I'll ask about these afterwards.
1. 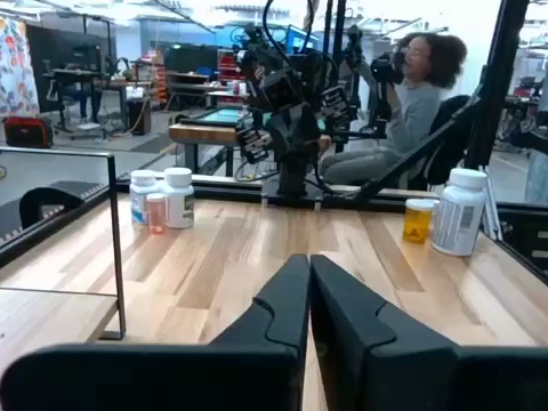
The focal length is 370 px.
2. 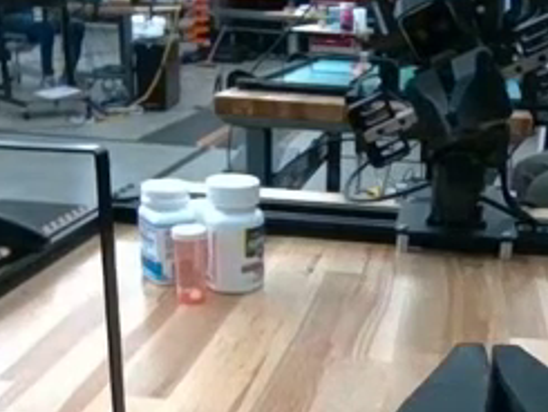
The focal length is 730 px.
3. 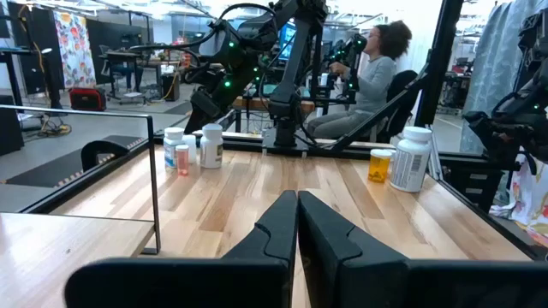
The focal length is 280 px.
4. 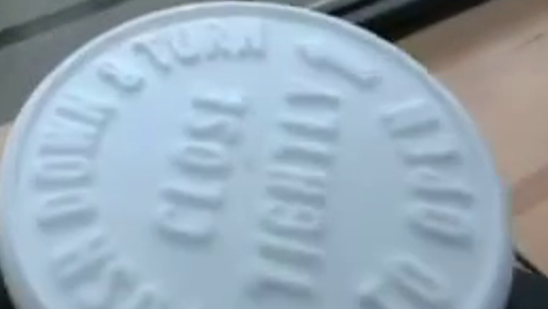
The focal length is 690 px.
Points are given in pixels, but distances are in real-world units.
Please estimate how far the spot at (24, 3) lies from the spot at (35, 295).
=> 74.3 inches
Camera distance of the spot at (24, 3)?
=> 69.9 inches
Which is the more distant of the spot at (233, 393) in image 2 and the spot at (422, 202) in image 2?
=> The spot at (422, 202) in image 2
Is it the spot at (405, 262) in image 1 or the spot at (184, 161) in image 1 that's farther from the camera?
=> The spot at (184, 161) in image 1
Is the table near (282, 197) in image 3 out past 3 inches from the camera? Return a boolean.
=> True
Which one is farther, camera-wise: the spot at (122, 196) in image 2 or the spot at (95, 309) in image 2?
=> The spot at (122, 196) in image 2
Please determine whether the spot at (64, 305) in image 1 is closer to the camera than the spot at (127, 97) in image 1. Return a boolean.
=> True
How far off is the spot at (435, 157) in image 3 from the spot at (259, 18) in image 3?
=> 21.3 inches
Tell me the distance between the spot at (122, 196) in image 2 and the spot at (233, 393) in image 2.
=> 16.3 inches
